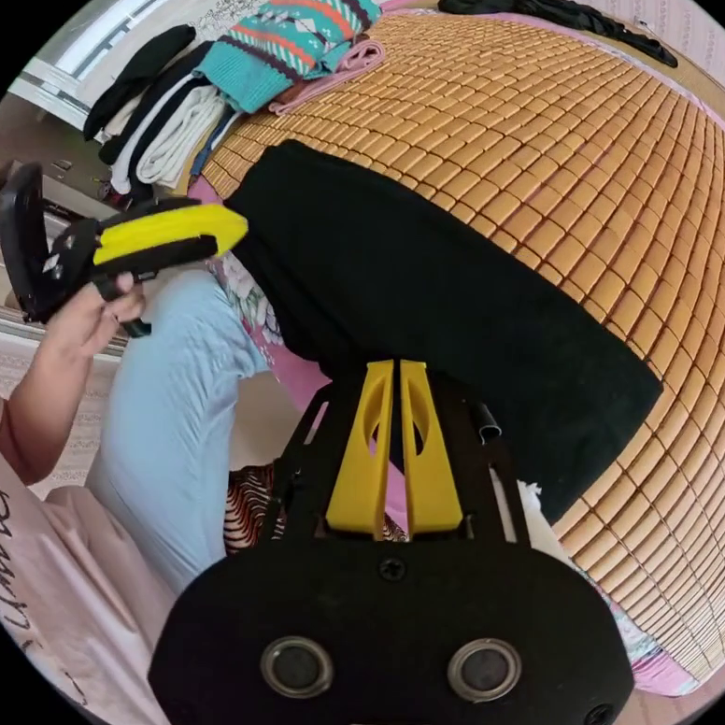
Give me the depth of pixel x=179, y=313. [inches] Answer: Approx. 10.5 inches
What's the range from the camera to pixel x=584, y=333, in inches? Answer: Approx. 5.0 inches
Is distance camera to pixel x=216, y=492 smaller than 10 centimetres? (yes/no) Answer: No
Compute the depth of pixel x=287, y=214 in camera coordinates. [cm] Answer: Approx. 22.6 centimetres
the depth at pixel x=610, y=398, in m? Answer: Approx. 0.114 metres
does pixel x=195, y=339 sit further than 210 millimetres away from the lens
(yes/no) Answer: Yes
